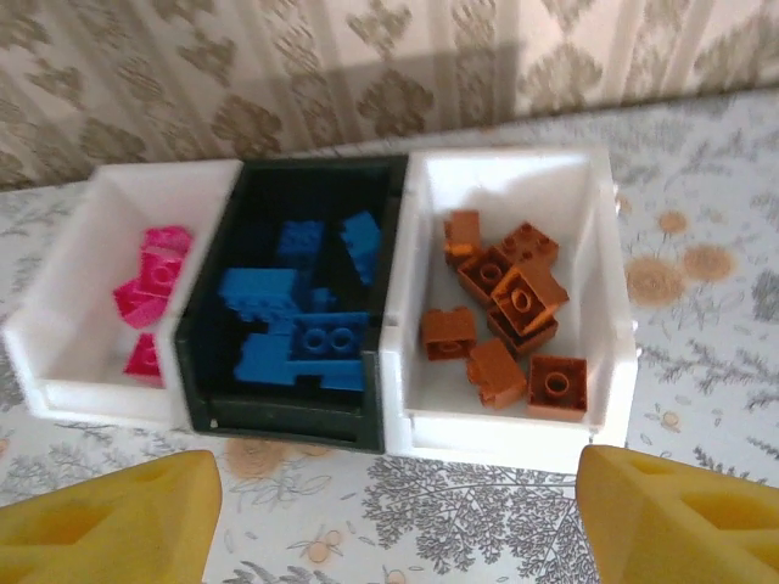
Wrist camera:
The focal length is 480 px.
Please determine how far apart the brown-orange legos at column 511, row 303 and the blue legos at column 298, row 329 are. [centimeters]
I get 13.0cm.
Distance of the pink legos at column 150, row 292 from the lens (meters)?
Its depth is about 0.341m.
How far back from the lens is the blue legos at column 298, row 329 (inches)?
Roughly 11.2in from the viewpoint.
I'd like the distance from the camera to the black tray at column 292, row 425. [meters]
Roughly 0.273m from the viewpoint.
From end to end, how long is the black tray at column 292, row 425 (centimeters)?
Approximately 18.2cm.
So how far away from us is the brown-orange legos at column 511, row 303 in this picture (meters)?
It's 0.291m away.
